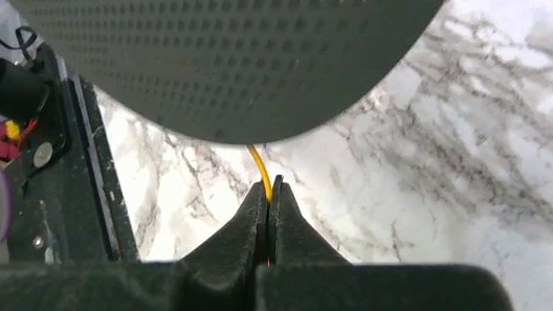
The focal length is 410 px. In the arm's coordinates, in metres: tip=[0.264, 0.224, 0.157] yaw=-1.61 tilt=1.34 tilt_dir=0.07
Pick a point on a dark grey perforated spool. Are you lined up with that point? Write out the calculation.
Dark grey perforated spool: pixel (237, 13)
Where the gripper would land, going straight down: (375, 254)
Offset right in the image ≈ 0.026 m (measured parallel to the ground, though from here the point appears left of the landing spot)
Offset up in the image ≈ 0.017 m
Image right, in the arm's axes = (cos(yaw), sin(yaw)) = (cos(-1.61), sin(-1.61)) = (-0.039, -0.999)
Image up, in the arm's axes = (-sin(yaw), cos(yaw)) = (0.999, -0.039)
Move = offset right · image right + offset up · image up = 0.026 · (-0.039, -0.999) + 0.017 · (0.999, -0.039) = (0.016, -0.027) m
New position = tip + move = (0.264, 0.224) + (0.016, -0.027) = (0.280, 0.197) m
Length of the move = √(0.016² + (-0.027)²) = 0.031 m
Lined up (within 0.02 m)? 0.031 ≥ 0.02, so no
